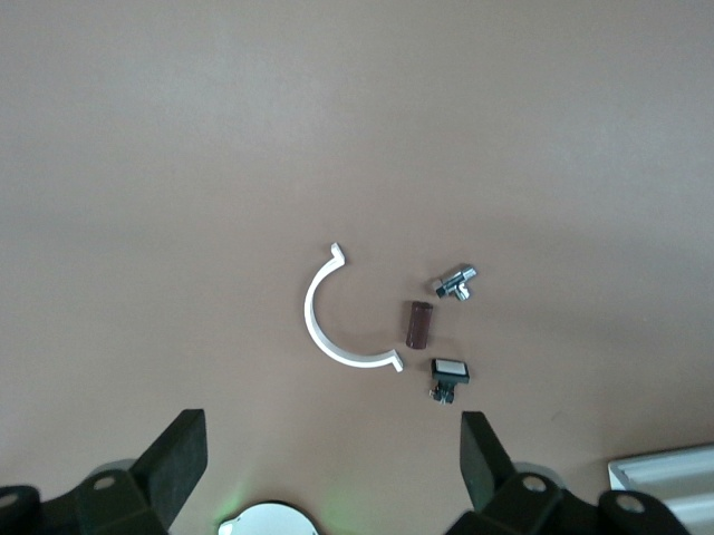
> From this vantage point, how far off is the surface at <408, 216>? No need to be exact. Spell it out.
Fifty-seven centimetres
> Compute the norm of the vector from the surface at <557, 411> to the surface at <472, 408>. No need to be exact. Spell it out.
Twelve centimetres
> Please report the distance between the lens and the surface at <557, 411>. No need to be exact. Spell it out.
Sixty-three centimetres
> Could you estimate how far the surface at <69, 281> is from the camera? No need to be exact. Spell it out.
Sixty-two centimetres
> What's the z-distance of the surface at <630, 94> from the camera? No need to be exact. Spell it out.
Fifty-two centimetres
